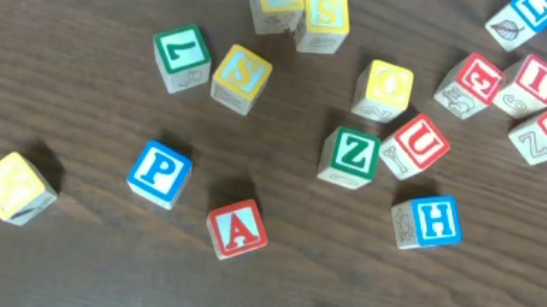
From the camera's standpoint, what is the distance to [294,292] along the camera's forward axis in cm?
30.0

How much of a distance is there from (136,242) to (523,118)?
0.986ft

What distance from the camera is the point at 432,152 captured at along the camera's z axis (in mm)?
313

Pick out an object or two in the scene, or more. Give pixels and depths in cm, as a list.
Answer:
- block (237, 229): 27.4 cm

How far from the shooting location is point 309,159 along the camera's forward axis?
0.327 meters

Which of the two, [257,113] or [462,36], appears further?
[462,36]

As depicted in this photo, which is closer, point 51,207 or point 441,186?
point 51,207

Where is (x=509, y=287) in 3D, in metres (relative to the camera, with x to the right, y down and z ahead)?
(0.165, 0.095, 0.331)

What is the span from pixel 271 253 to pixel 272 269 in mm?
10

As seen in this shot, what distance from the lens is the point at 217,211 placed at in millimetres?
275

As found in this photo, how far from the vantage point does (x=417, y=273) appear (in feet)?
1.050

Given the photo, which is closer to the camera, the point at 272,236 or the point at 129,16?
the point at 272,236

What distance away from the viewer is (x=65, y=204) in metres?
0.286

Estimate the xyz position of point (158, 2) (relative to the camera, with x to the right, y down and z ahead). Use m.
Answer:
(-0.085, -0.110, 0.337)

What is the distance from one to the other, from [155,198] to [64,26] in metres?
0.146

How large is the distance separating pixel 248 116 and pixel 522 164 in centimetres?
20.9

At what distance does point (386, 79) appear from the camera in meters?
0.320

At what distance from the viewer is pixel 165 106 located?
0.317 metres
